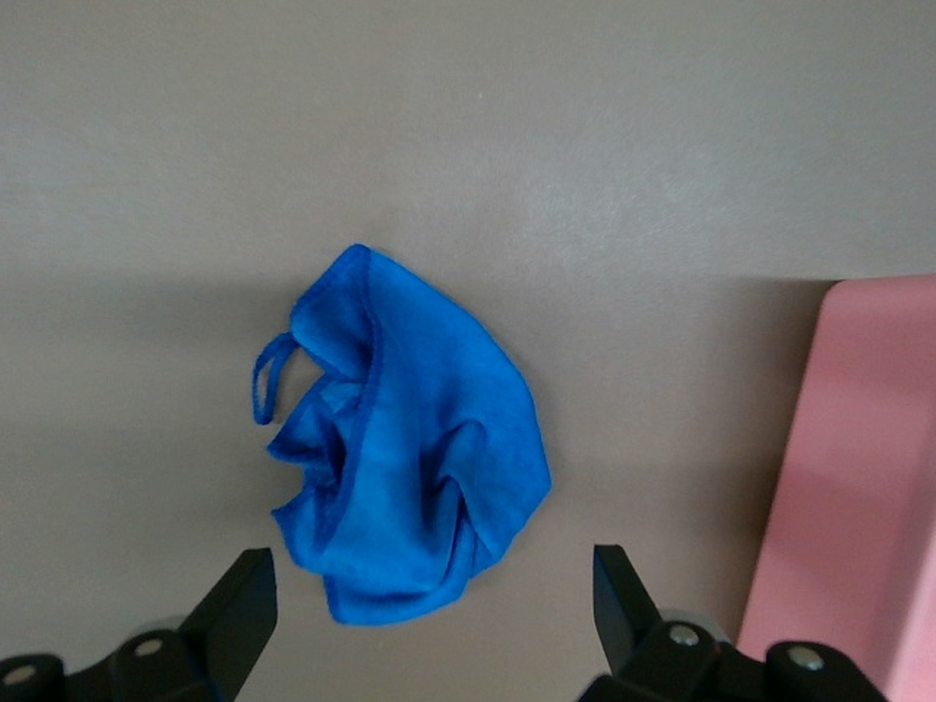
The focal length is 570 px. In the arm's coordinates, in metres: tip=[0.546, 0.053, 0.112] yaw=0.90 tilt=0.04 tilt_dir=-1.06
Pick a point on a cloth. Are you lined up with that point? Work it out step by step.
Cloth: pixel (414, 439)
Going straight down, the gripper lands at: (448, 457)
Gap right in the image ≈ -0.015 m
Gap up in the image ≈ 0.009 m
Image right, in the arm's axes = (cos(yaw), sin(yaw)) = (cos(0.90), sin(0.90)) = (0.622, 0.783)
Image up, in the arm's axes = (-sin(yaw), cos(yaw)) = (-0.783, 0.622)
Move = gap right × image right + gap up × image up = -0.015 × (0.622, 0.783) + 0.009 × (-0.783, 0.622) = (-0.016, -0.006) m
Goal = tip + move = (0.546, 0.053) + (-0.016, -0.006) = (0.530, 0.047) m
Distance to move = √((-0.016)² + (-0.006)²) = 0.017 m
Lined up (within 0.02 m)? 0.017 < 0.02, so yes
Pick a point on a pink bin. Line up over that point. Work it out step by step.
Pink bin: pixel (846, 566)
Going straight down, the gripper lands at: (448, 457)
Gap right in the image ≈ 0.158 m
Gap up in the image ≈ -0.035 m
Image right, in the arm's axes = (cos(yaw), sin(yaw)) = (cos(0.90), sin(0.90)) = (0.622, 0.783)
Image up, in the arm's axes = (-sin(yaw), cos(yaw)) = (-0.783, 0.622)
Move = gap right × image right + gap up × image up = 0.158 × (0.622, 0.783) + (-0.035) × (-0.783, 0.622) = (0.126, 0.102) m
Goal = tip + move = (0.546, 0.053) + (0.126, 0.102) = (0.672, 0.155) m
Distance to move = √(0.126² + 0.102²) = 0.162 m
Lined up before moving (within 0.02 m)? 0.162 ≥ 0.02, so no
